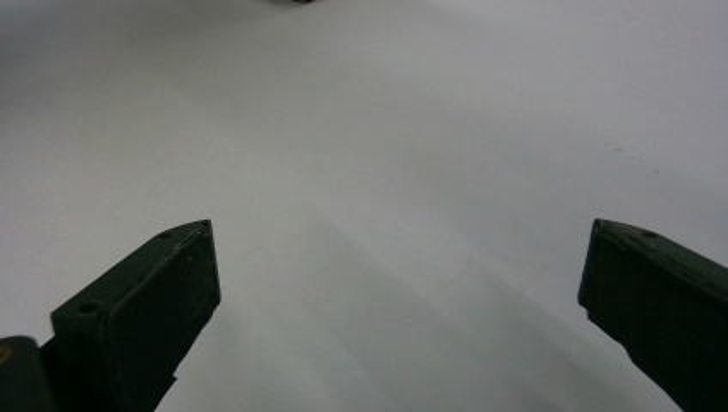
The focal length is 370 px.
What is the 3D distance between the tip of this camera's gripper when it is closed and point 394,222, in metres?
0.030

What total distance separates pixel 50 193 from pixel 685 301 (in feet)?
0.722

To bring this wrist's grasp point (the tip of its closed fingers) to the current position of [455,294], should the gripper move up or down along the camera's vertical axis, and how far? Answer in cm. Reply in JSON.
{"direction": "down", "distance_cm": 2.1}

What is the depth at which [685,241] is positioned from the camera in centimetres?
12.9

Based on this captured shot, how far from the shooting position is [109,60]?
8.35 inches

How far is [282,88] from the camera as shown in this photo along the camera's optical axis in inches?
7.34

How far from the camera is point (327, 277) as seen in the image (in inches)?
5.23

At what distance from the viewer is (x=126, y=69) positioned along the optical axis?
0.206 m

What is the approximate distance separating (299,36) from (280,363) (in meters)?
0.170

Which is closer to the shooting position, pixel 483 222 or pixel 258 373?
pixel 258 373

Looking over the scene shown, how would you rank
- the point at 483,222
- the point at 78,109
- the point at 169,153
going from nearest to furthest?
the point at 483,222, the point at 169,153, the point at 78,109

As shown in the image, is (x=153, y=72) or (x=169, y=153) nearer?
(x=169, y=153)

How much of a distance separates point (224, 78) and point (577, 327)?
0.631 ft

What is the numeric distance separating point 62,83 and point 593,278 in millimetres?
264

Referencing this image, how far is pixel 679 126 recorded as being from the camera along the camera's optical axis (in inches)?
6.07

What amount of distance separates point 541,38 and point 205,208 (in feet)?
0.600

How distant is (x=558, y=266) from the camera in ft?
0.418

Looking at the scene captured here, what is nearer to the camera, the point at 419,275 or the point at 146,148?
the point at 419,275

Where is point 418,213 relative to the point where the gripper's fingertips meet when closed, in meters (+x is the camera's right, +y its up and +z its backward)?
(0.012, 0.006, -0.031)

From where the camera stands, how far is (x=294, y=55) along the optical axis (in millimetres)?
199

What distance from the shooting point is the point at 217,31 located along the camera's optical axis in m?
0.217

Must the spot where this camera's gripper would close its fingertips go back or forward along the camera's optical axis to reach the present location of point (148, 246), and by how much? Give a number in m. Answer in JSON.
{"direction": "back", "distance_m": 0.036}

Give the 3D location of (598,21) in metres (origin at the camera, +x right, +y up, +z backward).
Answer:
(0.124, 0.097, -0.193)

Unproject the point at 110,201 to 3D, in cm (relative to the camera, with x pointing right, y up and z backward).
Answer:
(-10.8, 0.2, -15.9)

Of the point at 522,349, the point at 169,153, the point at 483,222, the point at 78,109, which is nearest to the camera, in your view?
the point at 522,349

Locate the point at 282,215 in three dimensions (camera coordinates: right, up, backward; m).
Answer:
(-0.032, -0.003, -0.148)

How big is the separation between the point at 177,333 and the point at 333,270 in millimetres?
65
